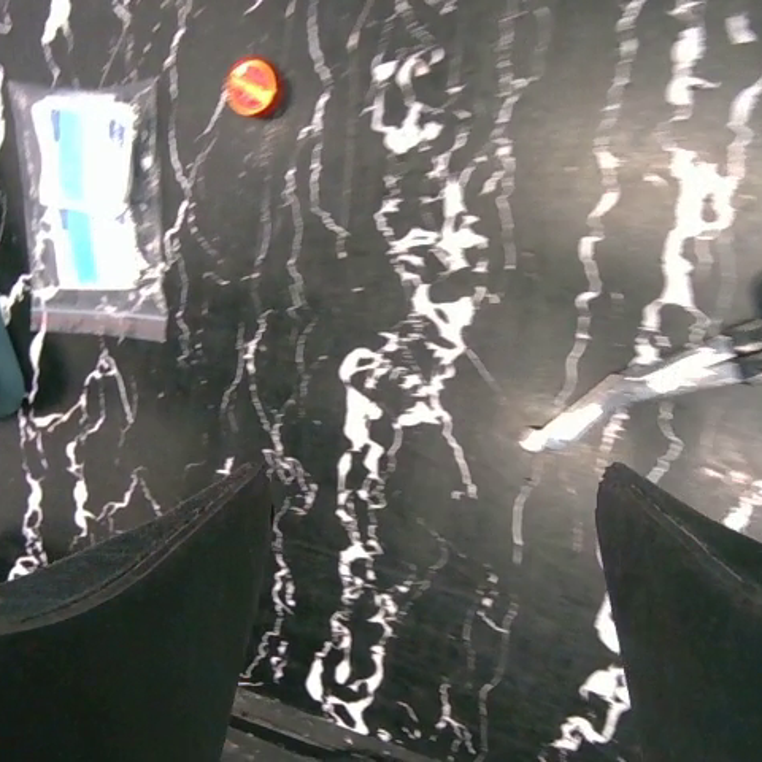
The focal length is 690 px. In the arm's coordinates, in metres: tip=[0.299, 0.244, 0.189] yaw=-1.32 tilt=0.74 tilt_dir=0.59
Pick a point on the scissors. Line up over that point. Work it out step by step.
Scissors: at (705, 365)
Where the gripper would land: (542, 362)
Error right in the image ≈ 0.069 m
Error up in the image ≈ 0.001 m
Image right, in the arm's axes = (cos(yaw), sin(yaw)) = (cos(-1.32), sin(-1.32)) = (0.248, -0.969)
Image up, in the arm's axes = (-sin(yaw), cos(yaw)) = (0.969, 0.248)
Move = error right × image right + error up × image up = 0.069 × (0.248, -0.969) + 0.001 × (0.969, 0.248) = (0.018, -0.067) m
Target = tip + move = (0.299, 0.244) + (0.018, -0.067) = (0.317, 0.177) m
Length of the move = √(0.018² + (-0.067)²) = 0.069 m
Already lined up (within 0.02 m)? 0.069 ≥ 0.02, so no
